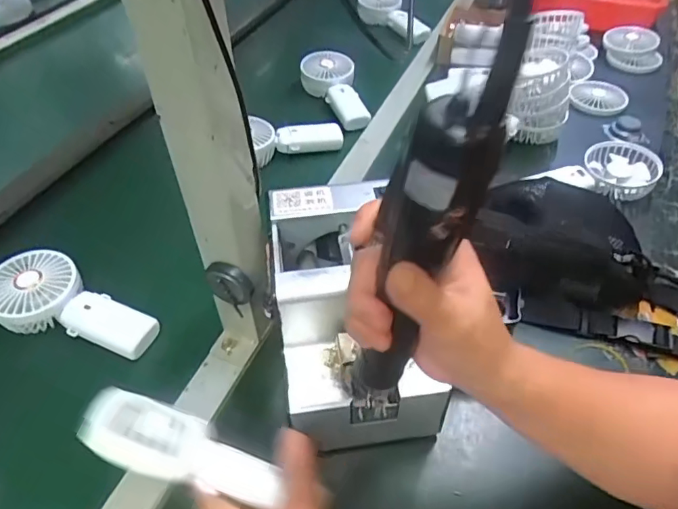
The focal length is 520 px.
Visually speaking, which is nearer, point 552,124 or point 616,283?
point 616,283

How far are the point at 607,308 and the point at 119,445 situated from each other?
460 millimetres

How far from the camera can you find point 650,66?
0.82 m

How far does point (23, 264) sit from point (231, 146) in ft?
1.04

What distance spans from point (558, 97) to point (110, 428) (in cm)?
63.3

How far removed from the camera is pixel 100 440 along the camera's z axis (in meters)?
0.36

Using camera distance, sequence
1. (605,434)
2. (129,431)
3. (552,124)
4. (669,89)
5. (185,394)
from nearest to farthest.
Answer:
(605,434) → (129,431) → (185,394) → (552,124) → (669,89)

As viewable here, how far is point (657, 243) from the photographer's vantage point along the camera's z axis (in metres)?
0.59

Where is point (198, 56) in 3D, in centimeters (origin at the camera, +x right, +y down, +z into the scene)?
(-8.3, -11.7, 30.6)

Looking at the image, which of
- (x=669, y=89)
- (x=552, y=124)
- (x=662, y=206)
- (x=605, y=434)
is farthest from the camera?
(x=669, y=89)

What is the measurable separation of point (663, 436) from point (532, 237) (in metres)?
0.21

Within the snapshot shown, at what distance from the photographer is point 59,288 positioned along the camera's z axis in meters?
0.53

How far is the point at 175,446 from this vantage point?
37.2 centimetres

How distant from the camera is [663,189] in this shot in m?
0.64

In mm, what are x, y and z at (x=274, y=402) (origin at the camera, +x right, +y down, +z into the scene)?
(-60, 137, 478)

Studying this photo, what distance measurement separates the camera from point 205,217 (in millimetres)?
404

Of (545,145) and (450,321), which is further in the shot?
(545,145)

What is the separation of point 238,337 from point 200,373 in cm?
5.2

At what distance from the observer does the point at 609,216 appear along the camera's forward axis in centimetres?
53.8

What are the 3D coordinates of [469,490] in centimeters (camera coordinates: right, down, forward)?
(10.7, 19.4, 42.5)

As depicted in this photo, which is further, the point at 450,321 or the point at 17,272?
the point at 17,272

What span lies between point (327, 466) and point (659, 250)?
0.44 m

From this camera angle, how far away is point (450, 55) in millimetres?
834
